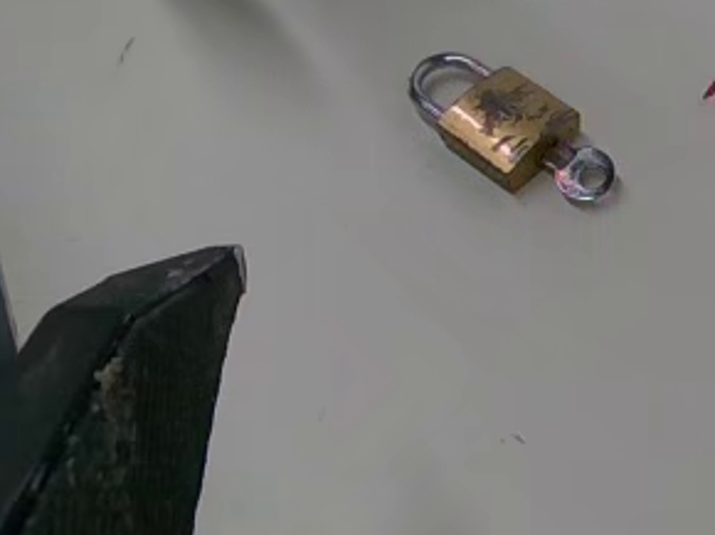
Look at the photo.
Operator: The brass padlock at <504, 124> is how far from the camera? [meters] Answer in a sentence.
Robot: From where the picture was taken, the brass padlock at <504, 124> is about 0.214 m away.
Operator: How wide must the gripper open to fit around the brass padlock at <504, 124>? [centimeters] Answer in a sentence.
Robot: A gripper closing on the brass padlock at <504, 124> needs an opening of about 2.5 cm.
